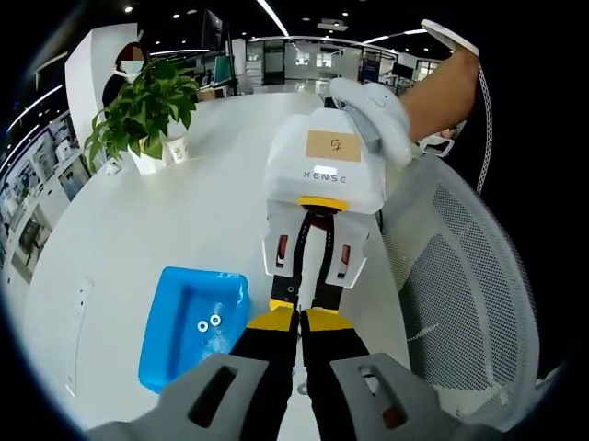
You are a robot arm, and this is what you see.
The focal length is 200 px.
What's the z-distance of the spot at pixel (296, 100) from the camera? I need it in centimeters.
108.1 centimeters
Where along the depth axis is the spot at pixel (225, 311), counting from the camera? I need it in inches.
8.9 inches
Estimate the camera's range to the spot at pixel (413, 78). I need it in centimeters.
331.0 centimeters
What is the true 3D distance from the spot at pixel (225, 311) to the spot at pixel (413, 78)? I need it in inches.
226.7 inches
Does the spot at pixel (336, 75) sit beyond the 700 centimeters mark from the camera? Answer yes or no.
No
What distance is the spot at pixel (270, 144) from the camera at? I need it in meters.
0.569 meters
